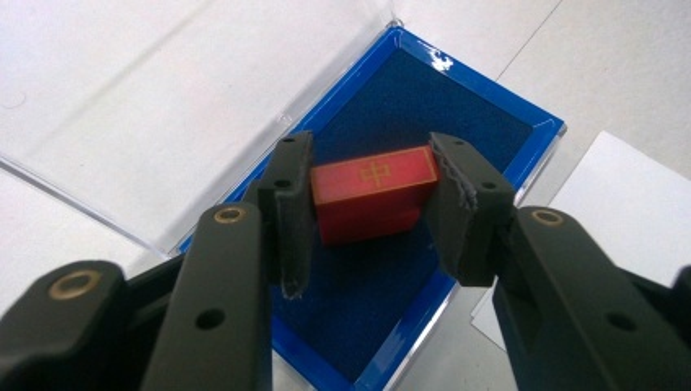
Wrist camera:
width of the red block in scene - 34 mm
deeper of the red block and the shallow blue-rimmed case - the shallow blue-rimmed case
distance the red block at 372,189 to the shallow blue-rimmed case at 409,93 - 66 mm
